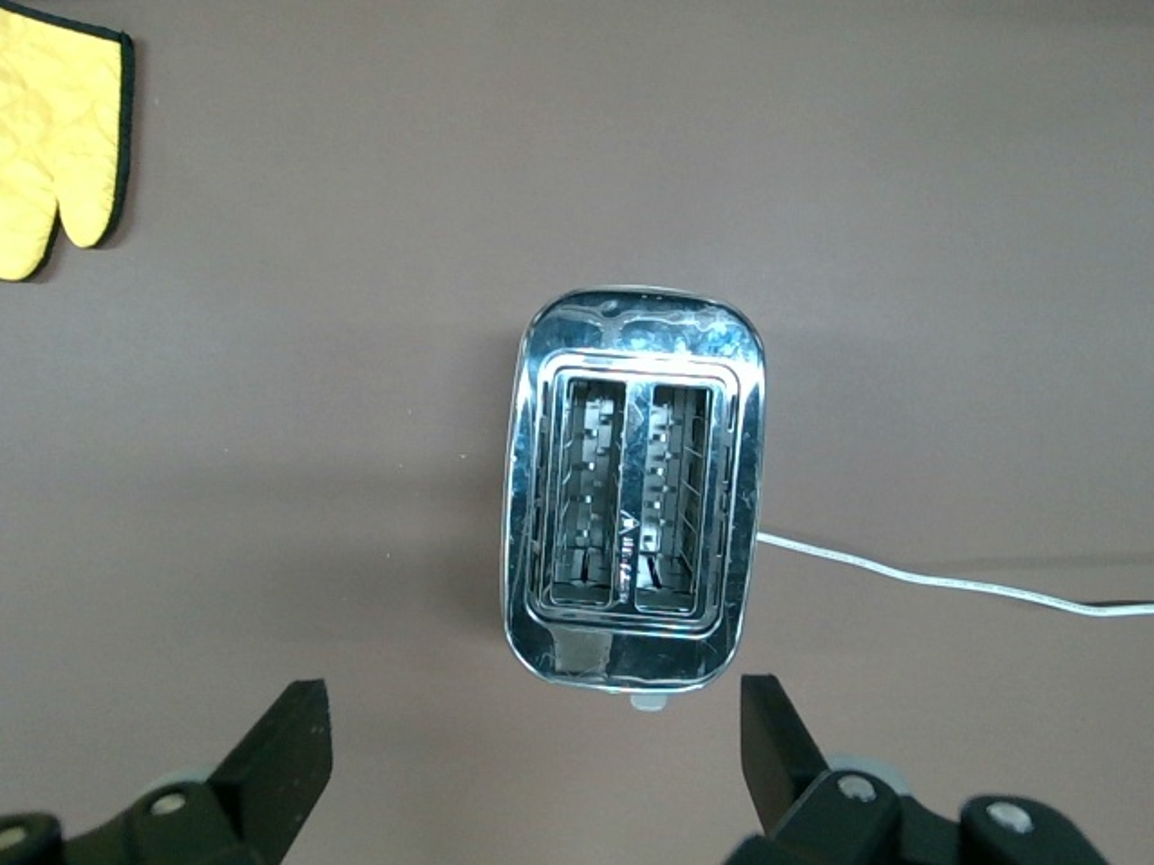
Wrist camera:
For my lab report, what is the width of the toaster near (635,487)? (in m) 0.156 meters
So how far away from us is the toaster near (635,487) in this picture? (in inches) 16.6 inches
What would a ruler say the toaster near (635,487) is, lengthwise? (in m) 0.246 meters
